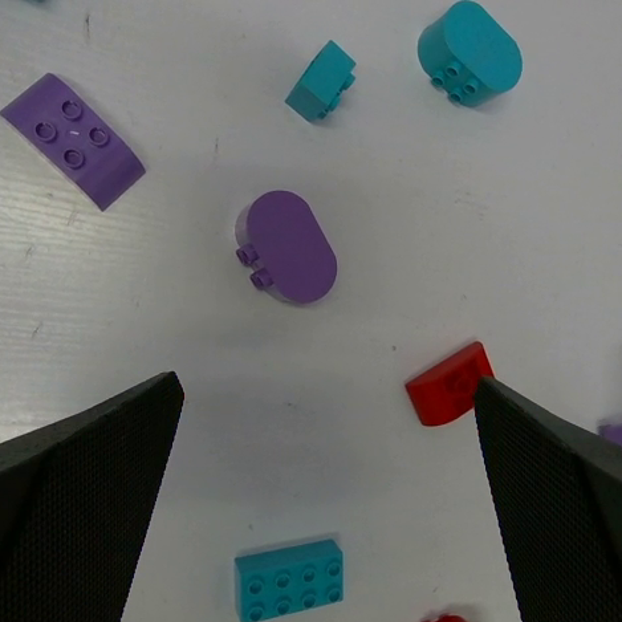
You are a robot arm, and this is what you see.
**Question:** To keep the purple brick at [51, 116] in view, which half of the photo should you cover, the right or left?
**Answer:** right

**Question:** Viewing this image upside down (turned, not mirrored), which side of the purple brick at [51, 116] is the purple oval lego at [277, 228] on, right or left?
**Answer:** left

